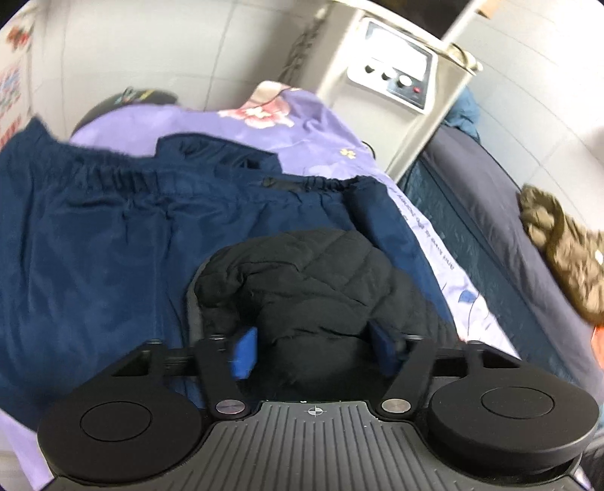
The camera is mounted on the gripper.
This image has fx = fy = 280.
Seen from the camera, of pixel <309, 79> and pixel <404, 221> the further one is pixel <309, 79>.
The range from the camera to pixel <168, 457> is 3.9cm.
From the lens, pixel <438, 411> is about 5.1cm away.
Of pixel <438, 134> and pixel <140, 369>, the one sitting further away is pixel <438, 134>.
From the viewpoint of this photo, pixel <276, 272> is 14.7cm away.
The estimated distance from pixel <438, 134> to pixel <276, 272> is 114.4cm.
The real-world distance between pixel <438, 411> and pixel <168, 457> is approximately 5.8cm.
